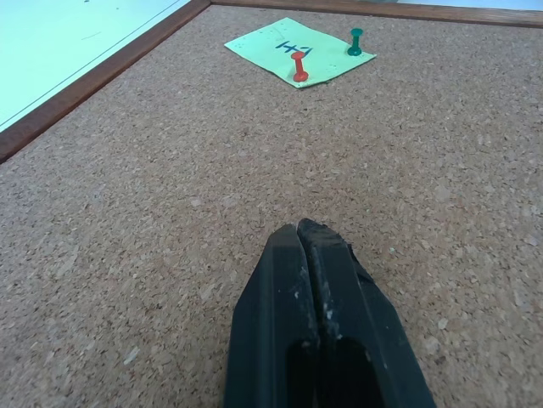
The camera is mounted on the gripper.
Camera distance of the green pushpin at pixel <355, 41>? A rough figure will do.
18 centimetres
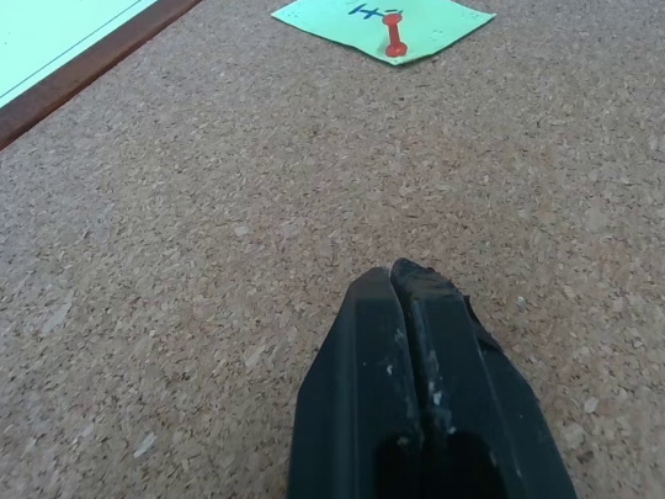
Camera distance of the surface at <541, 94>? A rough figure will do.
14 centimetres
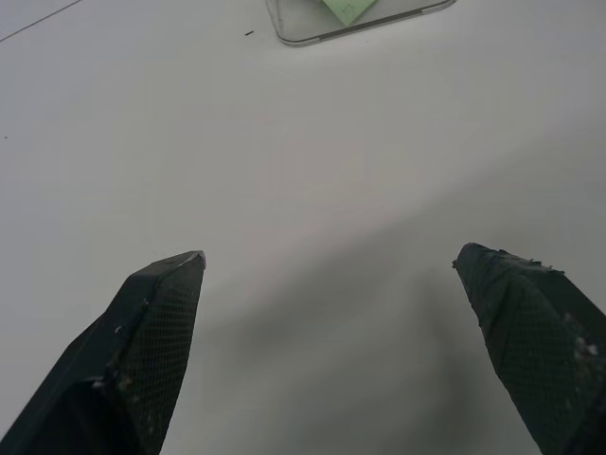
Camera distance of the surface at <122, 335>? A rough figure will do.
6 centimetres
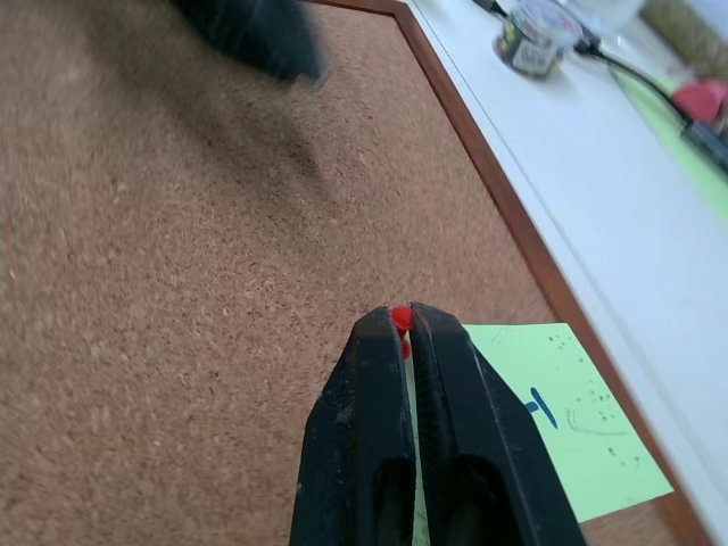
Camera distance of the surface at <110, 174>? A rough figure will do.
17 centimetres
